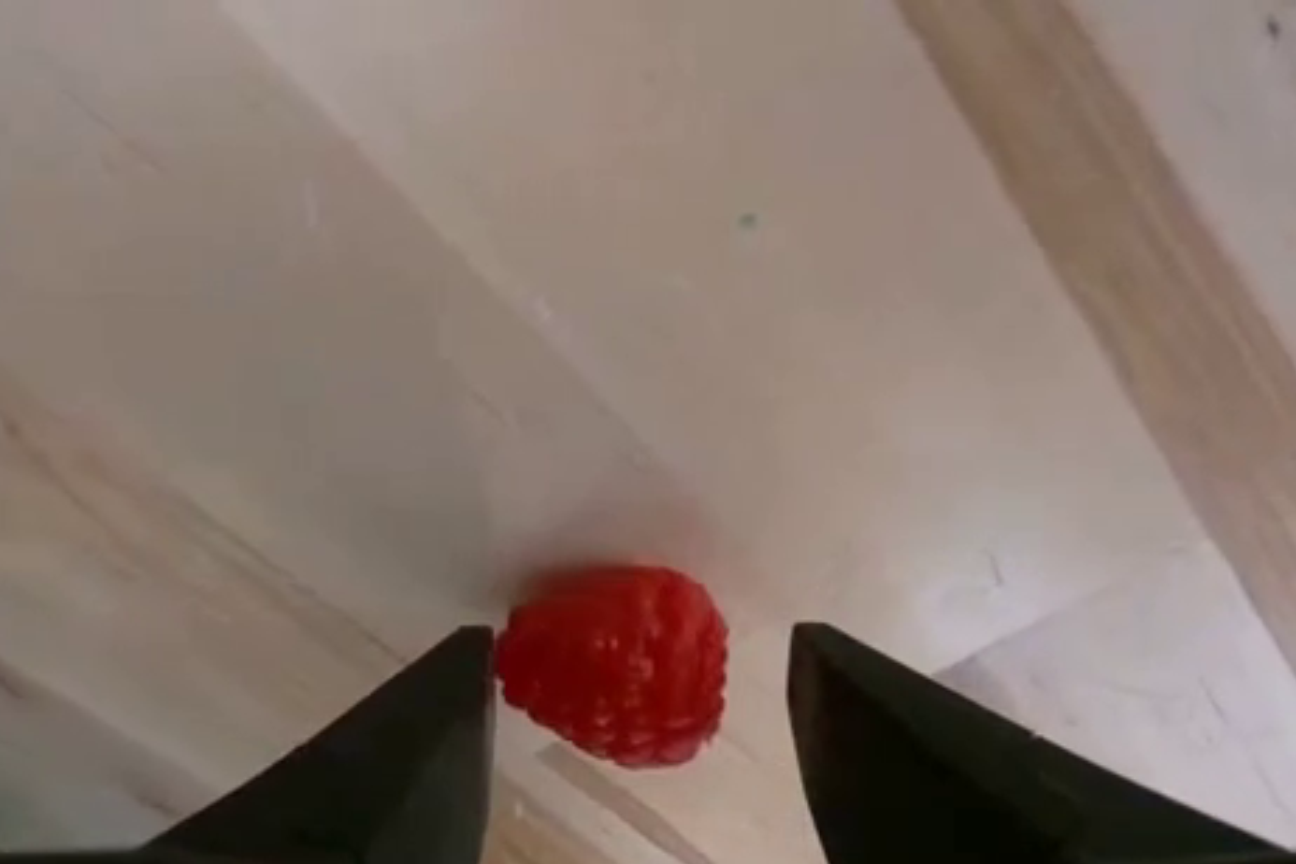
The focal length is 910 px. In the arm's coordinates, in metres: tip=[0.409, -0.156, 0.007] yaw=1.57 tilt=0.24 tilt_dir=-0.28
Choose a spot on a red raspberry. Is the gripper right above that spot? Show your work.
Red raspberry: pixel (612, 666)
Going straight down, the gripper lands at: (653, 661)
Gap right in the image ≈ -0.004 m
Gap up in the image ≈ 0.002 m
Image right, in the arm's axes = (cos(yaw), sin(yaw)) = (cos(1.57), sin(1.57)) = (0.001, 1.000)
Image up, in the arm's axes = (-sin(yaw), cos(yaw)) = (-1.000, 0.001)
Move = gap right × image right + gap up × image up = -0.004 × (0.001, 1.000) + 0.002 × (-1.000, 0.001) = (-0.002, -0.004) m
Target = tip + move = (0.409, -0.156) + (-0.002, -0.004) = (0.407, -0.160) m
Distance to move = √((-0.002)² + (-0.004)²) = 0.004 m
Lined up (within 0.02 m)? 0.004 < 0.02, so yes
